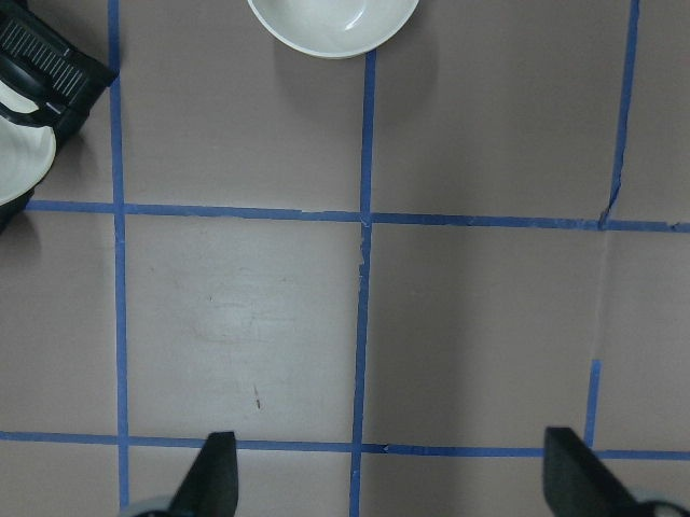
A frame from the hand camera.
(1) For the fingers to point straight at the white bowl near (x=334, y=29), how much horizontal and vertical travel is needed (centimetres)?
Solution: Left by 2.7 cm; up by 23.3 cm.
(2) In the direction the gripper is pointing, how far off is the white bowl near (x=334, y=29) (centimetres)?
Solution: 32.3 cm.
